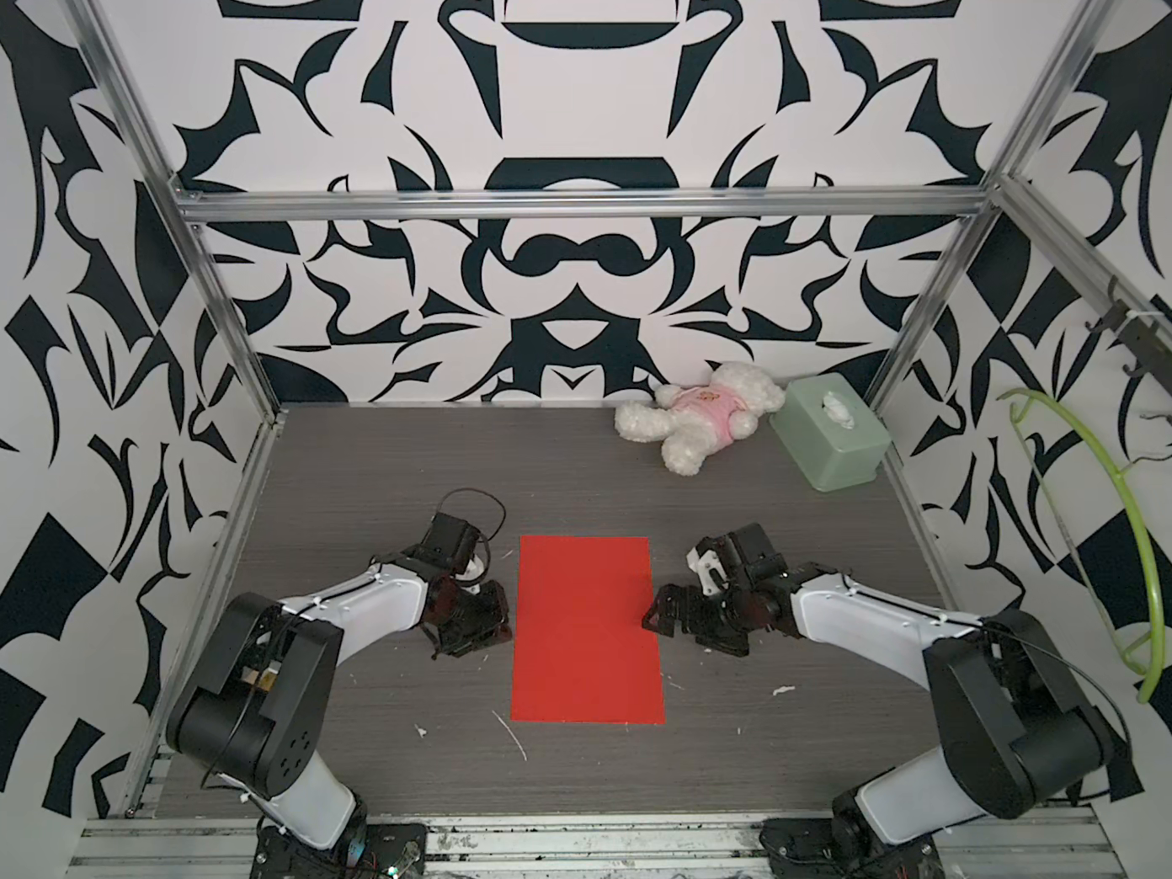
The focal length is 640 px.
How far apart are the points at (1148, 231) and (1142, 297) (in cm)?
7.3
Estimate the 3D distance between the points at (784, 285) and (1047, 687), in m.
0.77
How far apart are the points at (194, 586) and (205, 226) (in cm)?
56.3
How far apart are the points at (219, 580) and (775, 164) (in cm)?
106.1
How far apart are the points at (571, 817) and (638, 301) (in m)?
0.79
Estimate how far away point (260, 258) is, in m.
1.02
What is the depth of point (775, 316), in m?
1.12
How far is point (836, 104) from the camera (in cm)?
85.0
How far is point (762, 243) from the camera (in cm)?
101.7
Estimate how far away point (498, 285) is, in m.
1.07
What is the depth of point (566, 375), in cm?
121.6
